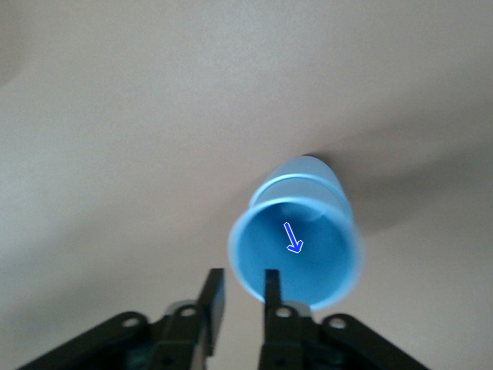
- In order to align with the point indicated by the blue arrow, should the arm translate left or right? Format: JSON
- {"answer": "right"}
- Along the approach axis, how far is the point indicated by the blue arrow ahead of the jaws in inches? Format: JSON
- {"answer_in": 4.1}
